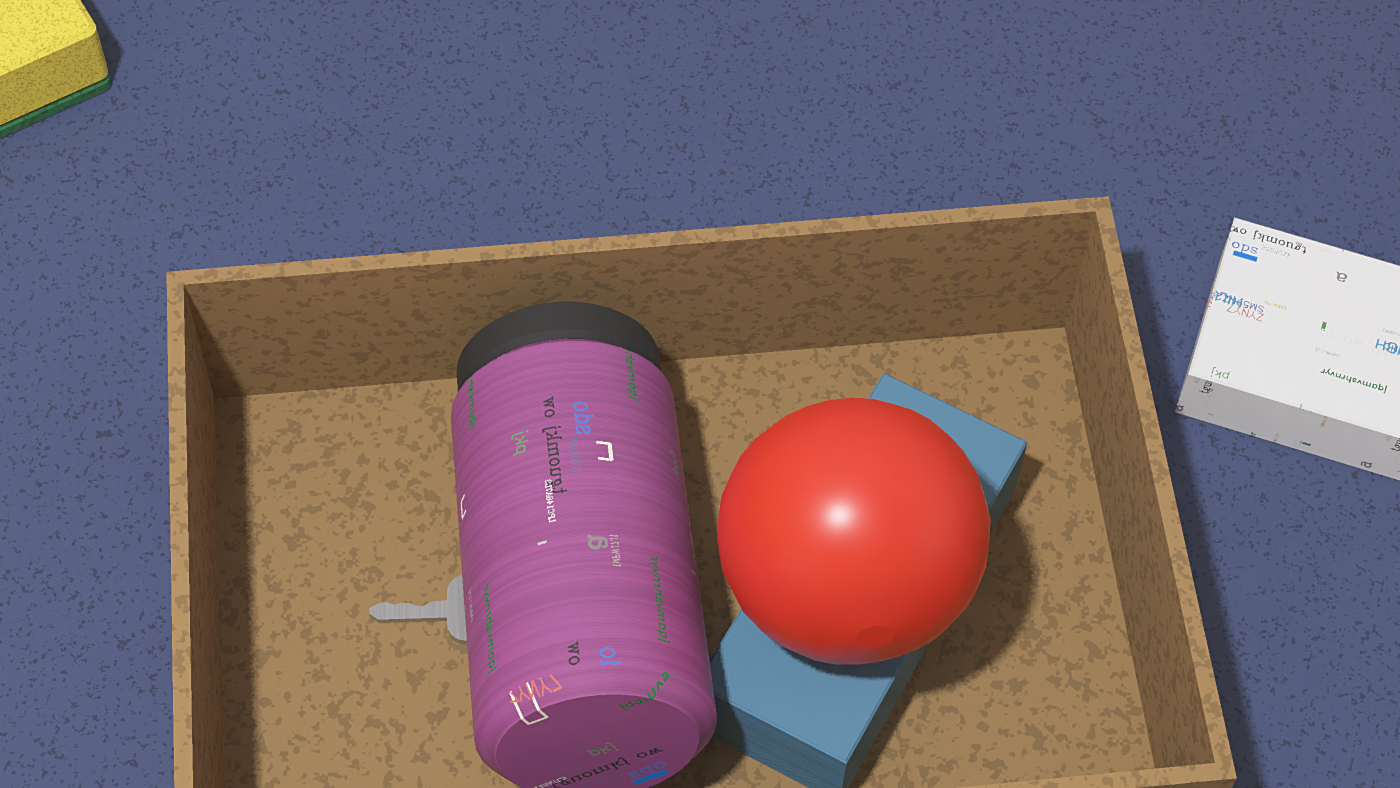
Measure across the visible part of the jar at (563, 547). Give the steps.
Real size ≈ 7.0 cm
Opposite edges: (461, 555), (692, 538)
Size in pixels = sqrt((692 - 461)^2 + (555 - 538)^2) = 232 px
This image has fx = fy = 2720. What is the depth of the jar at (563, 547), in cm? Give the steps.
Distance from the camera = focal length * real size / size in pixels = 2720 * 7.0 / 232 = 82.1 cm
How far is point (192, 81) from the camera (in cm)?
98.1
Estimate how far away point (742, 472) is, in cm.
79.6
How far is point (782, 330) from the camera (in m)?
0.915
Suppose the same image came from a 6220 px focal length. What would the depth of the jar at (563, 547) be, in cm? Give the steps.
Distance from the camera = focal length * real size / size in pixels = 6220 * 7.0 / 232 = 187.7 cm
